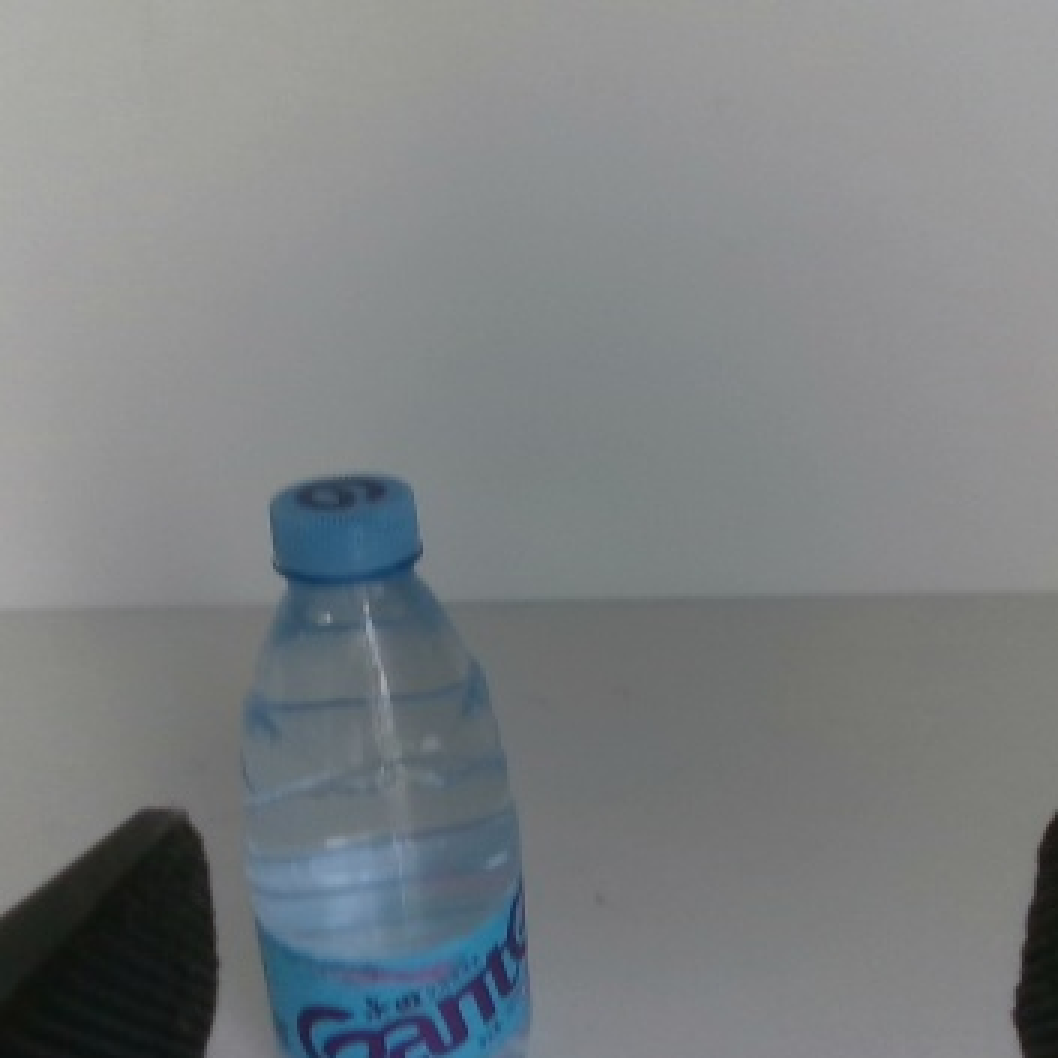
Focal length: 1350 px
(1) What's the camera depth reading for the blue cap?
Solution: Approx. 0.301 meters.
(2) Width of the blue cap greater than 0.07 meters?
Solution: Nope.
